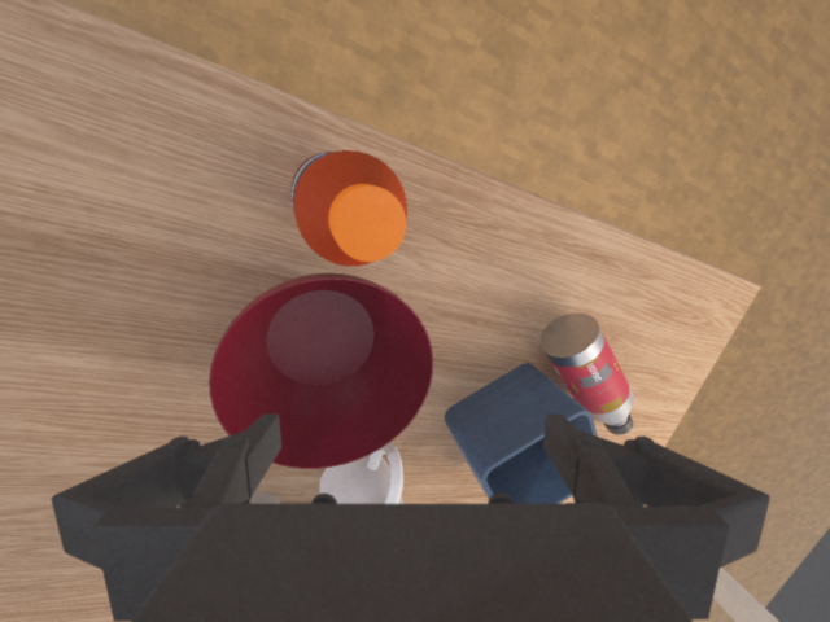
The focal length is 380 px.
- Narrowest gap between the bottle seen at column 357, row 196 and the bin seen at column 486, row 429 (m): 0.203 metres
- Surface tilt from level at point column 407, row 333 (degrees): 67°
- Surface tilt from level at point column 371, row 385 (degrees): 56°
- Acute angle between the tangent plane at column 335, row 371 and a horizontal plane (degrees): 0°
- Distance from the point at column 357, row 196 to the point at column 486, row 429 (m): 0.259 metres
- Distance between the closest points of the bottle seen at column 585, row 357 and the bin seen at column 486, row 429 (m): 0.010 metres
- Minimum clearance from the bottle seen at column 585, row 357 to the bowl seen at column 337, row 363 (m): 0.136 metres
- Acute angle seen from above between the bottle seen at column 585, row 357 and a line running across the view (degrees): 54°
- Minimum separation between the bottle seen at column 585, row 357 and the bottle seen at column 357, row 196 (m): 0.207 metres
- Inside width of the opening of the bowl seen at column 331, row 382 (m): 0.141 metres
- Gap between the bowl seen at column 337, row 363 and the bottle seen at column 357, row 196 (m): 0.014 metres
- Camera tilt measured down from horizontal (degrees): 62°
